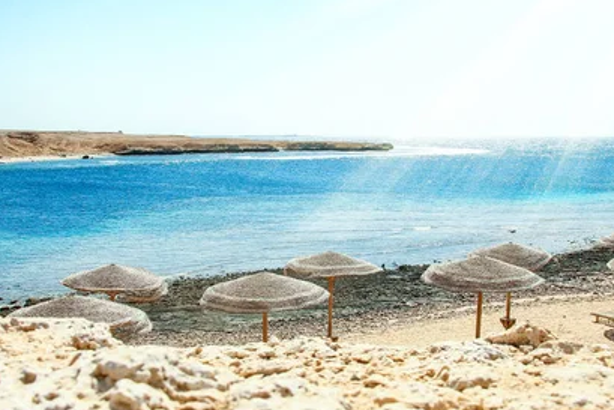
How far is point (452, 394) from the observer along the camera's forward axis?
192 inches

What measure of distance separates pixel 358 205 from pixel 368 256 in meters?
21.7

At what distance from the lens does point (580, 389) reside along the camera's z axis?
4906 mm

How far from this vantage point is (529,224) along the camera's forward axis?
38947 mm

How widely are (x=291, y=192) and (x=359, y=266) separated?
155 ft

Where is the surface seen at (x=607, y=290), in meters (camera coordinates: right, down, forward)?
(10.25, 2.93, 20.83)

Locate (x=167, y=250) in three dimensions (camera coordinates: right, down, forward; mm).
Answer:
(-6797, 2212, 30567)

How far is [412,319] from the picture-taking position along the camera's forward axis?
18031 mm

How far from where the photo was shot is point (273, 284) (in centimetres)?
1185

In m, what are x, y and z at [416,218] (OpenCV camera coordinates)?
(7.41, 0.93, 41.75)

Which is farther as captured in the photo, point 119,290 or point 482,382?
point 119,290

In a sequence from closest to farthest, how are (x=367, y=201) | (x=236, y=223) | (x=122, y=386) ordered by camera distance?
(x=122, y=386) < (x=236, y=223) < (x=367, y=201)

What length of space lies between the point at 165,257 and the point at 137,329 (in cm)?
1817

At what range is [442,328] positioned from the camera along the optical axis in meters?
16.4

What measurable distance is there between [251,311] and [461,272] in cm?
475

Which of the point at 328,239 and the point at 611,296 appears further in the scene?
the point at 328,239

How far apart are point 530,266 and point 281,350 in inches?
424

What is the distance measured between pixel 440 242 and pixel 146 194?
3369 cm

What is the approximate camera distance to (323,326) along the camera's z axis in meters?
17.4

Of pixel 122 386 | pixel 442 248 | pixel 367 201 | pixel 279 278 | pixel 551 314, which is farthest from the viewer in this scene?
pixel 367 201

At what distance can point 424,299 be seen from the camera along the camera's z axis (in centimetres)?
2023

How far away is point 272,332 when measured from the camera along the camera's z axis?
16.9 metres
